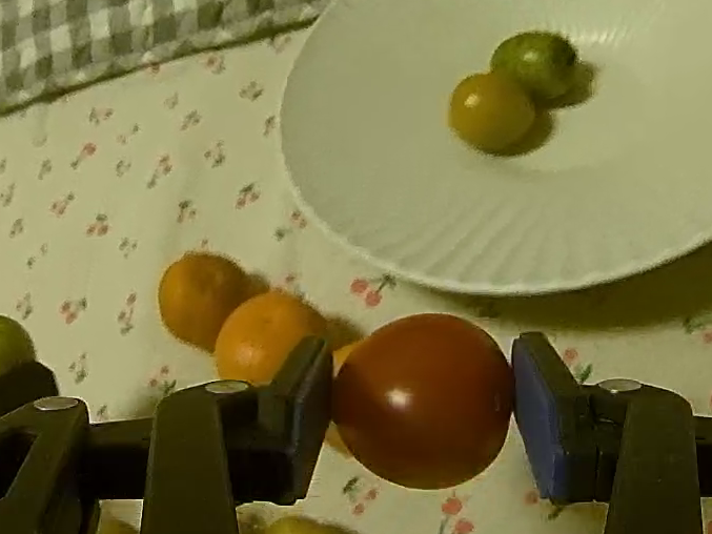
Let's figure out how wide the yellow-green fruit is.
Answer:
3.3cm
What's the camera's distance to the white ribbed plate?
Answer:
24.7cm
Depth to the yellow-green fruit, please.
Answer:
29.0cm
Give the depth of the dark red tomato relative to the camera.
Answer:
12.3cm
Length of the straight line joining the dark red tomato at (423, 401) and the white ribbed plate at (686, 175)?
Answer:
15.4cm
